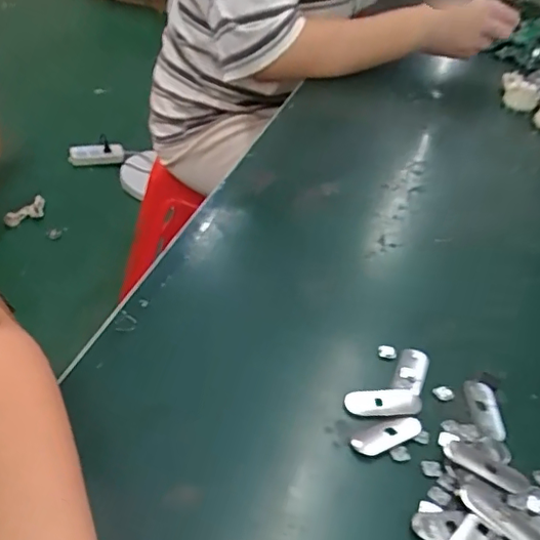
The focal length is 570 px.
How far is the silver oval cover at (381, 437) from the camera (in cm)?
37.0
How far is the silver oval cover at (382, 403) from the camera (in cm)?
39.2
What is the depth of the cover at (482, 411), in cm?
40.0
